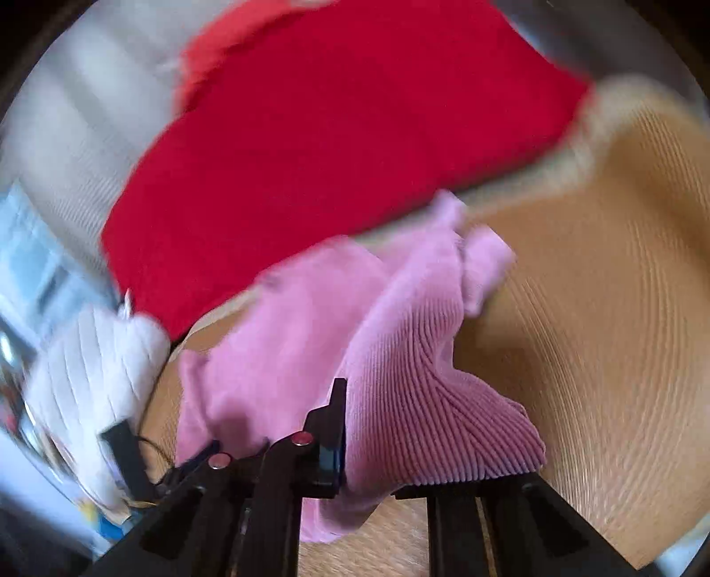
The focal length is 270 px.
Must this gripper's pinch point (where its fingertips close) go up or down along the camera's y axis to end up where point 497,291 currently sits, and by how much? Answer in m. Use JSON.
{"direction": "up", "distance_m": 0.053}

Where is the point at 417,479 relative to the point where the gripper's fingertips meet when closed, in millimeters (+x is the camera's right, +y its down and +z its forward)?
(15, 11, -65)

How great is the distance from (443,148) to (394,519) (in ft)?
1.399

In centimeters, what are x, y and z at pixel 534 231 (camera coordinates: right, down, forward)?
(21.1, -9.1, 27.1)

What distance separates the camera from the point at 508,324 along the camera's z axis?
0.226 meters

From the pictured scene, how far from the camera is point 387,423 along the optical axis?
8.1 cm

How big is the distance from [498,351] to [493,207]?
0.712 ft

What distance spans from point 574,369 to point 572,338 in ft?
0.095

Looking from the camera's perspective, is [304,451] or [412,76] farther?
[412,76]

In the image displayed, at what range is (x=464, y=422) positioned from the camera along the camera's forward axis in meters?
0.074

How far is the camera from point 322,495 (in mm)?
64

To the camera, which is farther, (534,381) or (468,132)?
(468,132)

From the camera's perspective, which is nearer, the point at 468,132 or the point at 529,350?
the point at 529,350

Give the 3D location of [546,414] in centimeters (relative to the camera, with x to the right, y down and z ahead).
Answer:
(14.4, 8.2, 16.3)

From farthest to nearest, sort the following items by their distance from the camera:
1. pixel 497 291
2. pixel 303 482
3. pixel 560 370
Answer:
pixel 497 291 → pixel 560 370 → pixel 303 482

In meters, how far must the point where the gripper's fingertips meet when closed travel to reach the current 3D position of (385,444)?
0.054

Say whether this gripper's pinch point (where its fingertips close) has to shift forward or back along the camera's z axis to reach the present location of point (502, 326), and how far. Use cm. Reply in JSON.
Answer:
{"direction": "forward", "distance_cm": 9.9}

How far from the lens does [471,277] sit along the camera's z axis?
243 mm

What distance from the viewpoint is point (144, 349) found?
508 mm

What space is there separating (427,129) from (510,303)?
26.3 centimetres

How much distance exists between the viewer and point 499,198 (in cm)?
33.2

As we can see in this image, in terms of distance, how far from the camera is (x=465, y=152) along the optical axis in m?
0.311

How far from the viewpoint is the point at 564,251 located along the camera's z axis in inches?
9.19

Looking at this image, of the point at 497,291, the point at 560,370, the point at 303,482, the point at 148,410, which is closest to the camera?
the point at 303,482

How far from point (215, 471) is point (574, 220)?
0.390m

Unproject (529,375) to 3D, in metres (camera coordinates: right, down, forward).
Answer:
(0.140, 0.056, 0.189)

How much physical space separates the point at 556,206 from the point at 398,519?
1.286 feet
